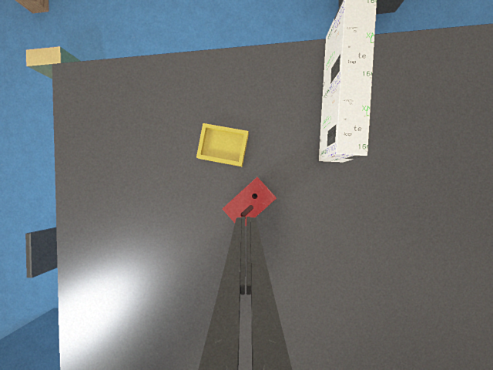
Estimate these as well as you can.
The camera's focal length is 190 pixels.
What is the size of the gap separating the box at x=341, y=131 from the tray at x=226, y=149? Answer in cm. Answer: 11.0 cm
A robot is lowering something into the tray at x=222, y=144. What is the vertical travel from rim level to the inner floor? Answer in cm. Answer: 0.8 cm
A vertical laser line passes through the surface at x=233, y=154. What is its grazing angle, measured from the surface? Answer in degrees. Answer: 90 deg
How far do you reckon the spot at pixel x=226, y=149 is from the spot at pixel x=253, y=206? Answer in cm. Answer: 10.0 cm
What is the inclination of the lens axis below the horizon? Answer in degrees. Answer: 86 deg
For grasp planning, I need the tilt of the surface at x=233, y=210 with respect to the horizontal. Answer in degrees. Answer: 0 deg
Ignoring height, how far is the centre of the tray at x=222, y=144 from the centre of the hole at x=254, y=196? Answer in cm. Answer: 9.2 cm
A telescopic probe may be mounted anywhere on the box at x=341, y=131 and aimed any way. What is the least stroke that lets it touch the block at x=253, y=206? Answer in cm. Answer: 8.6 cm
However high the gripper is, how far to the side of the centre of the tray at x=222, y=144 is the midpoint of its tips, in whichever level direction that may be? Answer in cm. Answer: 9.9 cm
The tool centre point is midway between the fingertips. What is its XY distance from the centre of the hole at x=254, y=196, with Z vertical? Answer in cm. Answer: 1.0 cm
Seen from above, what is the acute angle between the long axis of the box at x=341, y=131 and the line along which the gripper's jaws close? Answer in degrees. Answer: 87 deg
